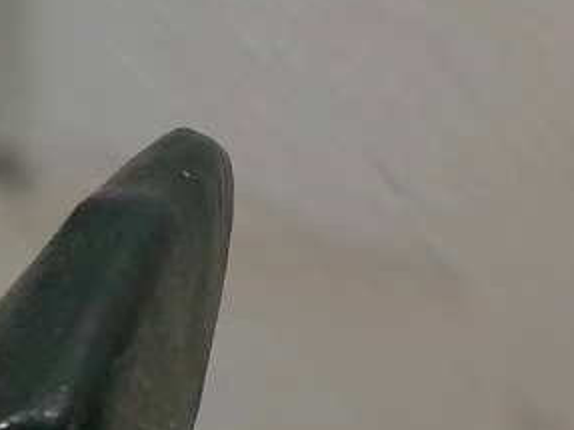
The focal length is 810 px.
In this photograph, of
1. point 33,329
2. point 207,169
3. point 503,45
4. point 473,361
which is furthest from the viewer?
point 473,361

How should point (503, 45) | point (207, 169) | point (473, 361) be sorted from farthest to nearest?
point (473, 361), point (503, 45), point (207, 169)

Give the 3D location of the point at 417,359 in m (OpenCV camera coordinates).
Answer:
(0.035, 0.038, 0.220)

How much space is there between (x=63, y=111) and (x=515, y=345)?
0.13 metres

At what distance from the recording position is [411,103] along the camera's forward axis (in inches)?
7.75

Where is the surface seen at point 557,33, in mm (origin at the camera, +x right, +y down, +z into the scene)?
(64, -43, 184)

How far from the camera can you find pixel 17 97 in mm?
214

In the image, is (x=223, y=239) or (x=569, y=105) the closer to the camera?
(x=223, y=239)

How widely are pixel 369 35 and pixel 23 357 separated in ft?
0.48

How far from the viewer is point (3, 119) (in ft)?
0.71

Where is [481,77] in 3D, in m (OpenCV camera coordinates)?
(0.047, -0.033, 0.191)

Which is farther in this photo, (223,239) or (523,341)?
(523,341)

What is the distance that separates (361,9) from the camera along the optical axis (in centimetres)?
19.1

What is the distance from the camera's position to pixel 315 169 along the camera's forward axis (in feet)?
0.68

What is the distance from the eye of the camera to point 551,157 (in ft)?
0.64

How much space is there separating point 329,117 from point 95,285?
0.14m

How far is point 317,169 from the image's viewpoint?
207mm

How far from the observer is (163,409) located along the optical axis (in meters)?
0.07

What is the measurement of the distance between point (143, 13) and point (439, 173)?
83 mm

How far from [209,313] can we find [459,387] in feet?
0.47

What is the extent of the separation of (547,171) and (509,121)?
0.02 metres

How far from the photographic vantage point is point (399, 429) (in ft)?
0.75

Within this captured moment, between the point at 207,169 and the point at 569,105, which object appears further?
the point at 569,105
